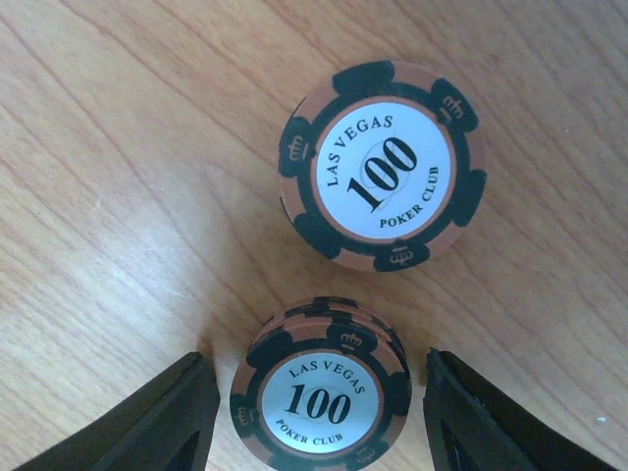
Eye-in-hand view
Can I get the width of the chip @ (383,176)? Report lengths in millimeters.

Around 39 mm.

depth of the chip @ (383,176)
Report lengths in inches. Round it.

Around 3 in.

